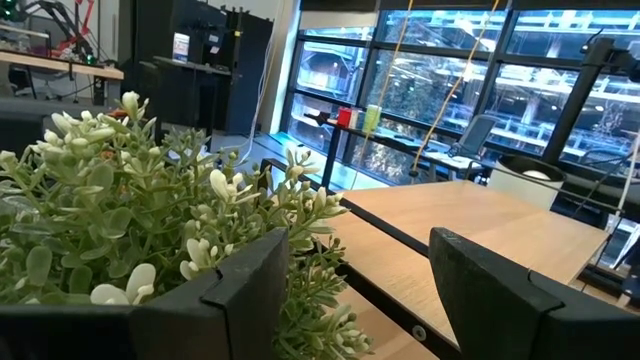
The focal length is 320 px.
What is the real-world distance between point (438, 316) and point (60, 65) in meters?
2.442

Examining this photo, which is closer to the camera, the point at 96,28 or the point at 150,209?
the point at 150,209

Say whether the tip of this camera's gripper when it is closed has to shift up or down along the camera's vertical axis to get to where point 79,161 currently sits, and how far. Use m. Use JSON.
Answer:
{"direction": "up", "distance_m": 0.026}

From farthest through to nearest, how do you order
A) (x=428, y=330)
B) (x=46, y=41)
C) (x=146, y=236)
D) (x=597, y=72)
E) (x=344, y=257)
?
(x=46, y=41)
(x=597, y=72)
(x=344, y=257)
(x=428, y=330)
(x=146, y=236)

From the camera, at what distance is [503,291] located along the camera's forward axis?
0.066 m

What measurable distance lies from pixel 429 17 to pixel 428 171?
1.931 metres

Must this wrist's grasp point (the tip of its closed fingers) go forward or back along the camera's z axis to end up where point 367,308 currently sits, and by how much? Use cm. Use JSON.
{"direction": "forward", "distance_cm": 7.0}

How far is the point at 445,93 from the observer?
133.01 inches

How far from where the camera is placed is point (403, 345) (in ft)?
0.524

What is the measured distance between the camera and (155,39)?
2484 mm

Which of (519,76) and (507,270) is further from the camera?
(519,76)

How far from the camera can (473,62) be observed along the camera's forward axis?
127.66 inches

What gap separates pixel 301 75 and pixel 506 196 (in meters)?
4.226

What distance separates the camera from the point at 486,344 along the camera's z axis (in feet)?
0.239

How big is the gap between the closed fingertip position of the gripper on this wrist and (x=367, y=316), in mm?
85

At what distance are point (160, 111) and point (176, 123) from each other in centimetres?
21.8

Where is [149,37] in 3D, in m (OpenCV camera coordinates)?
(-1.359, -1.141, 2.510)

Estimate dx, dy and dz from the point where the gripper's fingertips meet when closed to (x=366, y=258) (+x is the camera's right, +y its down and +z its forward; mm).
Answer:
(18, 30, 99)

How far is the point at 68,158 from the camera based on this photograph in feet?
0.318

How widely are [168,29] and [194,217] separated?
2.790 m

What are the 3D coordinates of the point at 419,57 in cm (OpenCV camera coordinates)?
(104.5, -136.1, 348.8)

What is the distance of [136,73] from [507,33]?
11.143 ft

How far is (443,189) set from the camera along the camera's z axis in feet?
1.449

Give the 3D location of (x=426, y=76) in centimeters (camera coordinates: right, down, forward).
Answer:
(111.2, -114.6, 346.3)

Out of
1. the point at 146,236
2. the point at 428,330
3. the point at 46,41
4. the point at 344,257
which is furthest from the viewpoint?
the point at 46,41

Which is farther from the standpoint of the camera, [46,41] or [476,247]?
[46,41]

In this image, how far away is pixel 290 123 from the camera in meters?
4.592
